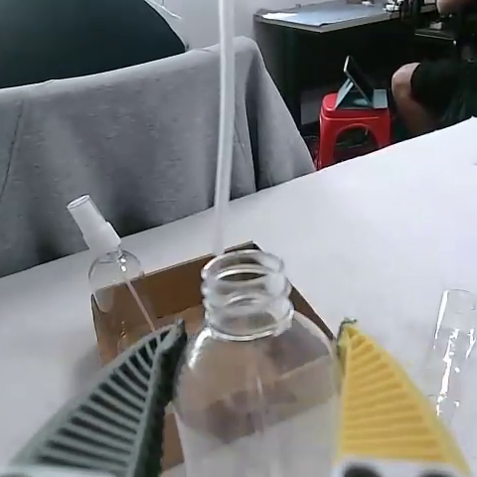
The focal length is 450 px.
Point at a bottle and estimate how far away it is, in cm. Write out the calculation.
Location: (255, 401)
Endpoints: (180, 363), (337, 363)
Apparent span = 337 - 180 = 157 px
Physical span ≈ 3.8 cm
Depth = focal length × physical span / apparent span = 450 × 3.8 / 157 = 10.9 cm
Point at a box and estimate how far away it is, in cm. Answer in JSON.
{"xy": [171, 292], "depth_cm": 41.2}
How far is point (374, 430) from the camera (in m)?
0.09
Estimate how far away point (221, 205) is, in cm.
58.6
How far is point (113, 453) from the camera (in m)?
0.08
